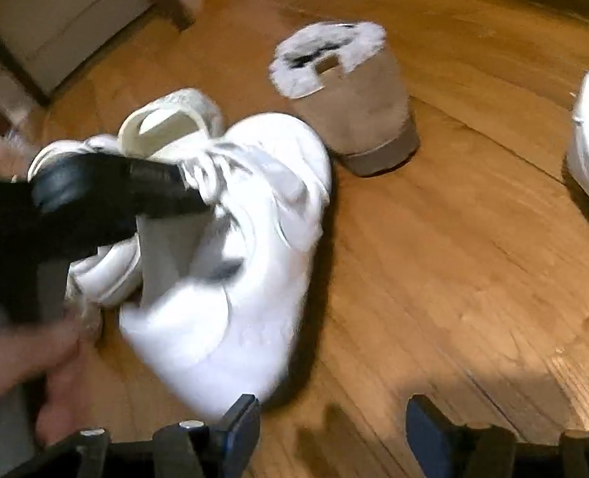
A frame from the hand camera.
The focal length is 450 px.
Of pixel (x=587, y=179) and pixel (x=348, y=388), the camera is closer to pixel (x=587, y=179).
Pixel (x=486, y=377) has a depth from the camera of 8.3 inches.
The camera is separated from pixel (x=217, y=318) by 8.6 inches.
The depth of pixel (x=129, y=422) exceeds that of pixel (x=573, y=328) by 4.2 inches.
